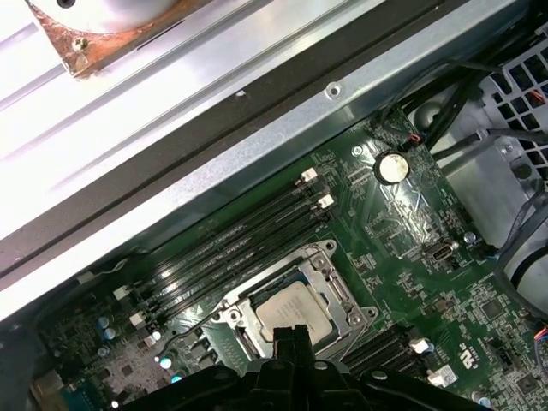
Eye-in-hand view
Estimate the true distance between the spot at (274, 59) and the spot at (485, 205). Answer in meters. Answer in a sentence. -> In the real scene, the spot at (274, 59) and the spot at (485, 205) are separated by 0.197 meters, point to point.
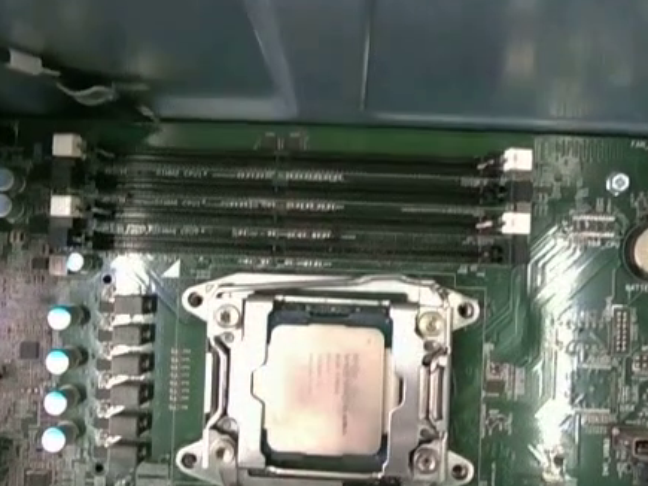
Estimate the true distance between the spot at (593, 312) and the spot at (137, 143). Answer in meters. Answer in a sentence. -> In the real scene, the spot at (593, 312) and the spot at (137, 143) are separated by 0.170 meters, point to point.
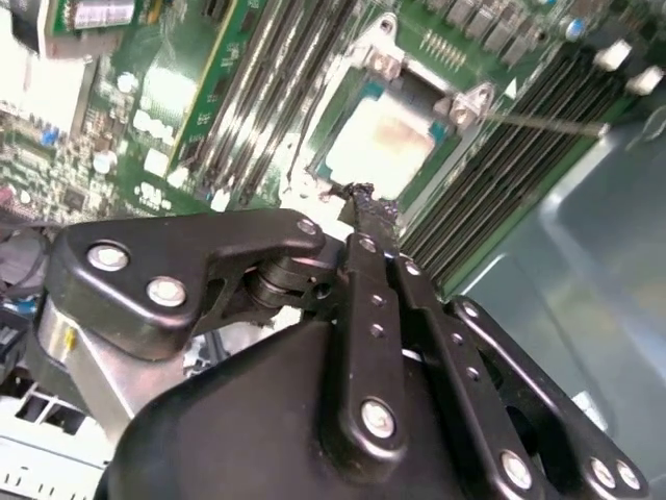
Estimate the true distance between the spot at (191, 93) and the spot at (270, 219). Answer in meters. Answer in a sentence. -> In the real scene, the spot at (191, 93) and the spot at (270, 219) are separated by 0.123 meters, point to point.
